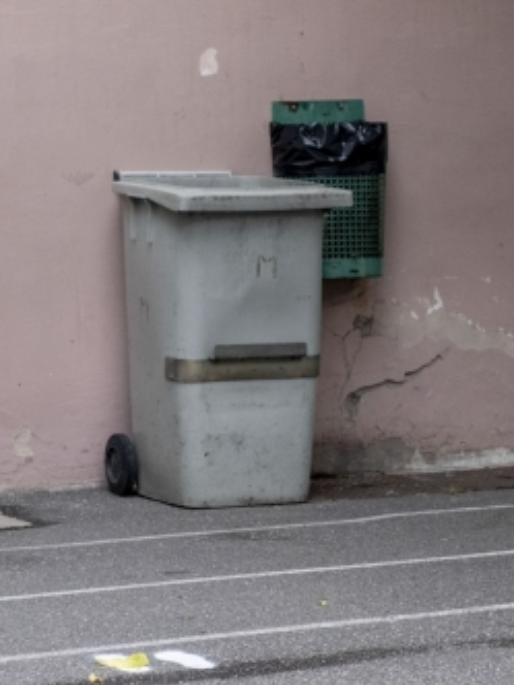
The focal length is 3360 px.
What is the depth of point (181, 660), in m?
9.491
